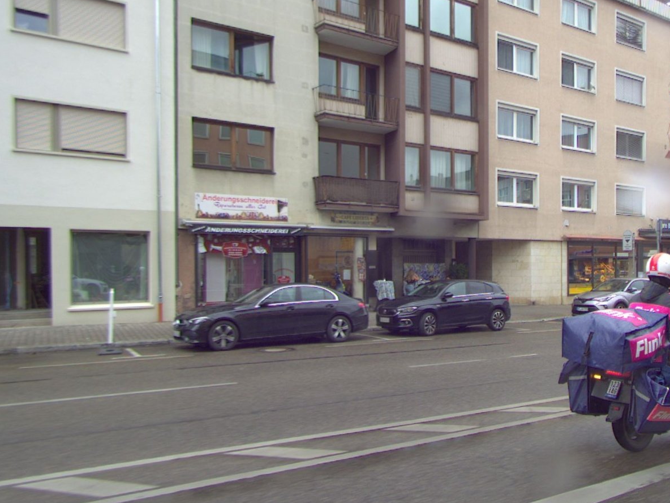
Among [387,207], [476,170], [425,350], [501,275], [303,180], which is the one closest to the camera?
[425,350]

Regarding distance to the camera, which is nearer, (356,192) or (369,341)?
(369,341)

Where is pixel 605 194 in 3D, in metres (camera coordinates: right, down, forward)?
(13.54, -2.76, 26.65)

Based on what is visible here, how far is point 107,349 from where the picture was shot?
12132 mm

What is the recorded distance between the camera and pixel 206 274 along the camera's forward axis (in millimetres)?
18143

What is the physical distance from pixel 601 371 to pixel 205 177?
1539 cm

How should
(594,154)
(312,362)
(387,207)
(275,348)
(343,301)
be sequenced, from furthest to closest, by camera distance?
(594,154) → (387,207) → (343,301) → (275,348) → (312,362)

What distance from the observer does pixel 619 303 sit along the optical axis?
432 cm

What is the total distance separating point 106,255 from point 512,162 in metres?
16.3

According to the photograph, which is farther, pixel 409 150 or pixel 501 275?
pixel 501 275

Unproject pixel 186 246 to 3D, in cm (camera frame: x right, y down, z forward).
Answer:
(-447, -13, 1769)

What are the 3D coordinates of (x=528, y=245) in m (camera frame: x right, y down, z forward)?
(8.73, -0.28, 24.35)

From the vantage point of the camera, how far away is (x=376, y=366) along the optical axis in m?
8.96

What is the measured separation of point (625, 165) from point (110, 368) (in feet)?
87.3

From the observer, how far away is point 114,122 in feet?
55.4

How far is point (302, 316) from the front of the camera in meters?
13.3

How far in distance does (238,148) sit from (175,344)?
453 inches

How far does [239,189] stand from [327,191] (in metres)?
2.90

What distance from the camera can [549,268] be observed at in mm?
25024

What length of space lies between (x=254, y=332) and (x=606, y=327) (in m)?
9.65

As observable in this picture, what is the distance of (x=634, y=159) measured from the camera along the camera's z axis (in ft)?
91.0

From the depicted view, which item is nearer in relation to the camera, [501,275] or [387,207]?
[387,207]

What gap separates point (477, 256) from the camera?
25.5m
